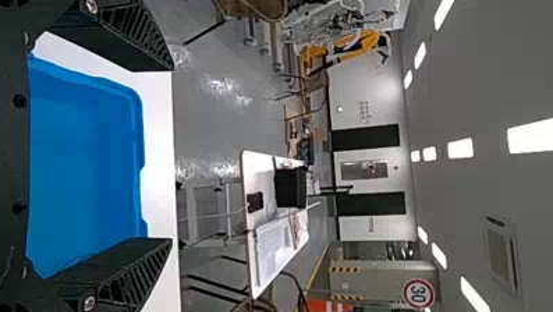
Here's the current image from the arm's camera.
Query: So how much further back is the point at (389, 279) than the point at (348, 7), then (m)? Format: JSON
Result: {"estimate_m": 3.19}
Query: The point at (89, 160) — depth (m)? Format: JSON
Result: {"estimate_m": 0.46}
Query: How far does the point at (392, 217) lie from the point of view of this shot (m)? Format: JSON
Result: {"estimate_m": 7.50}
